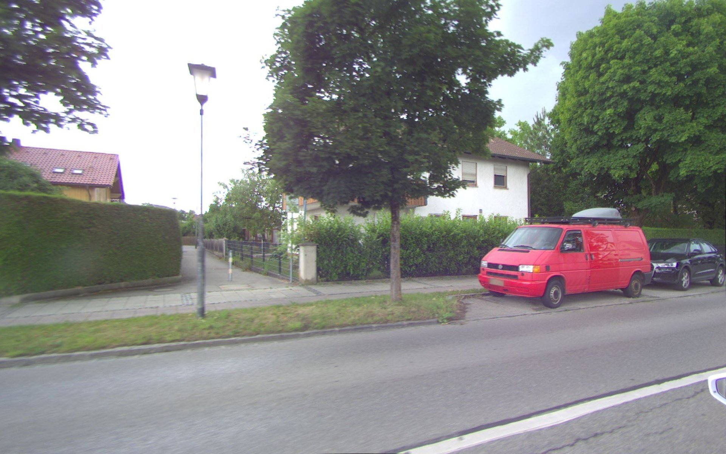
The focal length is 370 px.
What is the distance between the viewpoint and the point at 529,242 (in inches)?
349

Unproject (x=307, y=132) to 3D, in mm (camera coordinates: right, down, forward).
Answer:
(-965, -1547, 6209)

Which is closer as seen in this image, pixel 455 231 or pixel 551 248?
pixel 551 248

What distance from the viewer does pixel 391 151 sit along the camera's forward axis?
6694 mm

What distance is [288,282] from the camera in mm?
10494

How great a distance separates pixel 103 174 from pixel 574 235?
2979 centimetres

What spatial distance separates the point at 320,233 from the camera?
36.5ft

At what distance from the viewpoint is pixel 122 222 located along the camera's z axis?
9.87 metres

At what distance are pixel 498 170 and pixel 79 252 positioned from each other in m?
19.3

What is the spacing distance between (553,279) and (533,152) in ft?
51.6

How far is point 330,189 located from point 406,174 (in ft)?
4.89

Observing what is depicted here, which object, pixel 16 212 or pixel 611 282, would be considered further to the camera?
pixel 611 282

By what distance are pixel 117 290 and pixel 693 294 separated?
1472 centimetres

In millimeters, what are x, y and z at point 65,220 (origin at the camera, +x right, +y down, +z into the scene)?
(-6859, -218, 8491)

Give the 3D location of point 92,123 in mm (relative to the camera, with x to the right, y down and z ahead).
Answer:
(-4205, -1575, 5726)

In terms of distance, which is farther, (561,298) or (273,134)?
(561,298)

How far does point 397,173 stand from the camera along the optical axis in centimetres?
694

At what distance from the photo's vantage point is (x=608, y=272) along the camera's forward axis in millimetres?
9436

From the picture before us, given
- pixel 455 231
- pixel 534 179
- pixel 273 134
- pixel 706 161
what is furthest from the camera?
pixel 534 179

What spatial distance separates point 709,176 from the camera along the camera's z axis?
1812 cm

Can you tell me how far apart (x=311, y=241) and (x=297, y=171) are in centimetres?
428

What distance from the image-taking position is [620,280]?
9.81 meters

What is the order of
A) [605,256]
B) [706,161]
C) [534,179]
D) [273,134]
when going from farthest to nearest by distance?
[534,179], [706,161], [605,256], [273,134]
